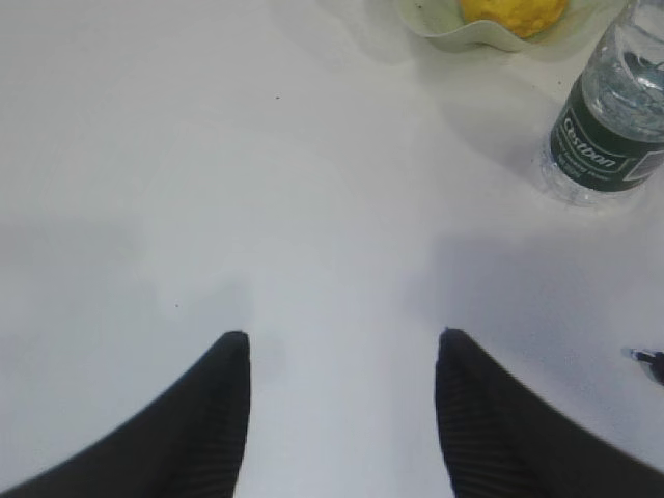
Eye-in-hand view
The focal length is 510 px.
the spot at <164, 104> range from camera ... 37 centimeters
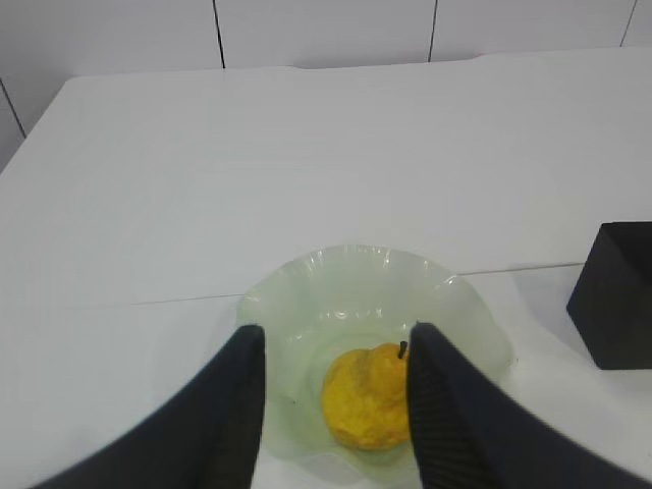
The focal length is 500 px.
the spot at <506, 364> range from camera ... 38 centimeters
